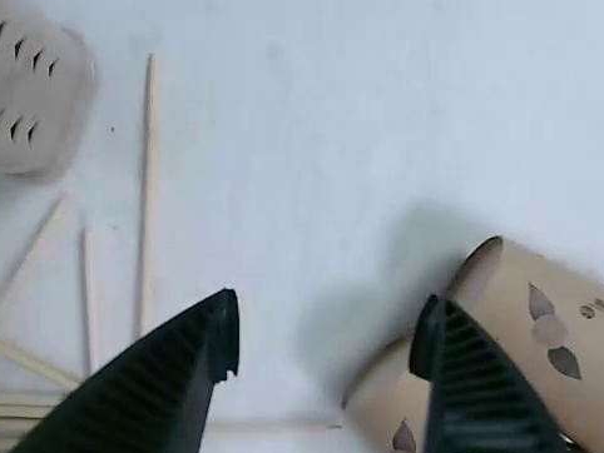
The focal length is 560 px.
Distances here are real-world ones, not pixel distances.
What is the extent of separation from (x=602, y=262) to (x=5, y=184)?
0.29 meters

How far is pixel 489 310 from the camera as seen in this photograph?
22.5 cm

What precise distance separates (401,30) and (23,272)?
0.21 meters

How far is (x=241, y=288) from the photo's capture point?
27.1 cm

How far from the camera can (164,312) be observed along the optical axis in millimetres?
270

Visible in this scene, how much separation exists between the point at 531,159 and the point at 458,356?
7.52 inches

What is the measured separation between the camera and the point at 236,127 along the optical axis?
267 mm

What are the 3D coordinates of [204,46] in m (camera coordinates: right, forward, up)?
(-0.045, 0.264, 0.084)

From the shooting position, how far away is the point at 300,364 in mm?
274

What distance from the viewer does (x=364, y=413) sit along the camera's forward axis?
0.772ft

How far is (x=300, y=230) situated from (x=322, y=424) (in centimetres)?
9.6

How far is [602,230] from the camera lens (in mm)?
277

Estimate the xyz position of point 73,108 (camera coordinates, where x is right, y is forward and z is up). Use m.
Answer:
(-0.102, 0.251, 0.053)

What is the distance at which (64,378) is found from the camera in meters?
0.27

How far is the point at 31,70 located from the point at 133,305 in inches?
4.65

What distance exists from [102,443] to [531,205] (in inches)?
9.42

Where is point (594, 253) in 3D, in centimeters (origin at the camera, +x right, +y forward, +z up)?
(14.0, 27.7, -1.3)

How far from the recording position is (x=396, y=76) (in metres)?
0.27
